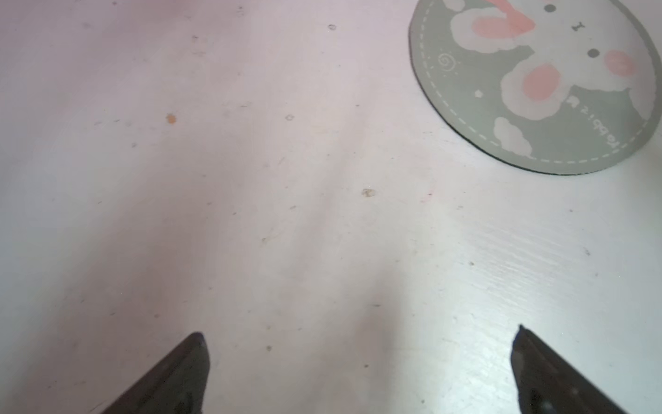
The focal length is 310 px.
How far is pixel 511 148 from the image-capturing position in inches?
7.20

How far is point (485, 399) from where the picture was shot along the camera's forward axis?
153mm

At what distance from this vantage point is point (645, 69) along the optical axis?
0.191 metres

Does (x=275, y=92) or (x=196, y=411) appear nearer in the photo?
(x=196, y=411)

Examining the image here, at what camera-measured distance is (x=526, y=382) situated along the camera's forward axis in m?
0.089

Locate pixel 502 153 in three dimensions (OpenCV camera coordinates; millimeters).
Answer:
(106, -31, 182)

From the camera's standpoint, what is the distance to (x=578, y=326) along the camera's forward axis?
6.17 inches

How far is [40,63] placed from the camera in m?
0.226

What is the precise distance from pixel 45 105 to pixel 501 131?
296 millimetres

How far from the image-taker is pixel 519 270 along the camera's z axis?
0.544 ft

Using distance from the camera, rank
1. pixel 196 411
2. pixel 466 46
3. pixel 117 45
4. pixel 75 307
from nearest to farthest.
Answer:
pixel 196 411
pixel 75 307
pixel 466 46
pixel 117 45

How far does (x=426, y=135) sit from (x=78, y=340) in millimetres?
213

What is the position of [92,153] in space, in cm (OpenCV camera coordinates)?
(-14.6, -3.2, 20.4)

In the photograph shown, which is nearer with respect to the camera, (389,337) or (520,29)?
(389,337)

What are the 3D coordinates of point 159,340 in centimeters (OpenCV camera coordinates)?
(-8.4, 6.1, 17.1)

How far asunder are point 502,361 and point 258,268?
131 mm

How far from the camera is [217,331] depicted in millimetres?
170

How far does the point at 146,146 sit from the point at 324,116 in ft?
0.368

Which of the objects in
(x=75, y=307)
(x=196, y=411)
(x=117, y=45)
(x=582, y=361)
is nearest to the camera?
(x=196, y=411)

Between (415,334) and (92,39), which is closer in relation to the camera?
(415,334)

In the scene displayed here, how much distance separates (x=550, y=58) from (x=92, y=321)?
31.4 cm

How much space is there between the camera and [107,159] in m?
0.202

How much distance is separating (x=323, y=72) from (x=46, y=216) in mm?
182
